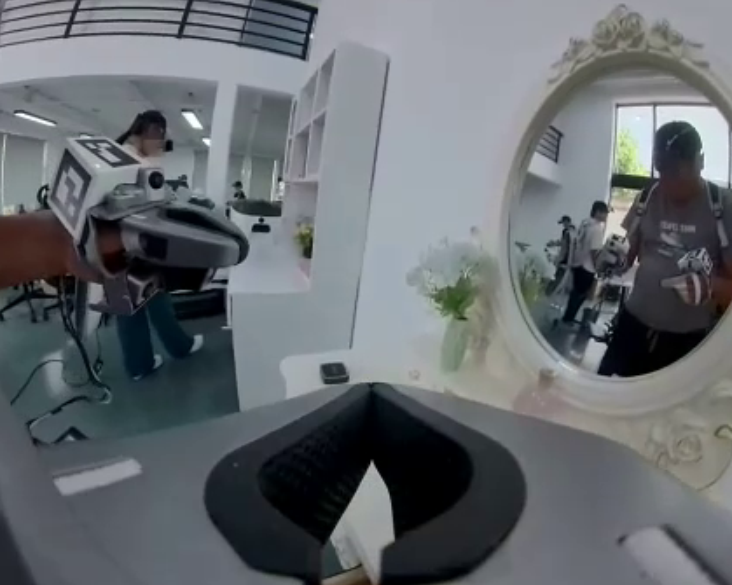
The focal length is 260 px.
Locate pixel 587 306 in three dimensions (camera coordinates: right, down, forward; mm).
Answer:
(390, 38, 388)

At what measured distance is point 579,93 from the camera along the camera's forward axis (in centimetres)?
32.1

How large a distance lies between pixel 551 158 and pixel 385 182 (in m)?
0.664

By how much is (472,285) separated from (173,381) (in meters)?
1.778

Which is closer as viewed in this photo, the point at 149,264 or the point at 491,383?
the point at 149,264

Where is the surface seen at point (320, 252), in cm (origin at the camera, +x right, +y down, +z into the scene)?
(-19.7, -17.0, 112.0)

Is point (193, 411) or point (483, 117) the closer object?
point (483, 117)

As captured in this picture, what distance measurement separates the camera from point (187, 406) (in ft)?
4.334

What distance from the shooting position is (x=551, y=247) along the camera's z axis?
44.6 cm

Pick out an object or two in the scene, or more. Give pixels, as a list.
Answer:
- oval mirror [650,227]

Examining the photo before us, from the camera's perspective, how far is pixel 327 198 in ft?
3.476

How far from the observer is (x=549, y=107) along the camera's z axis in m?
0.376

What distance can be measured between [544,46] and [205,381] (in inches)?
83.25

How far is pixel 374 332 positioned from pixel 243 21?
134.43 inches

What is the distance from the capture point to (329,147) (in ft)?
3.263

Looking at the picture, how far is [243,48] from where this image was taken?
194.9cm

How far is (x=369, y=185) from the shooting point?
1101 mm
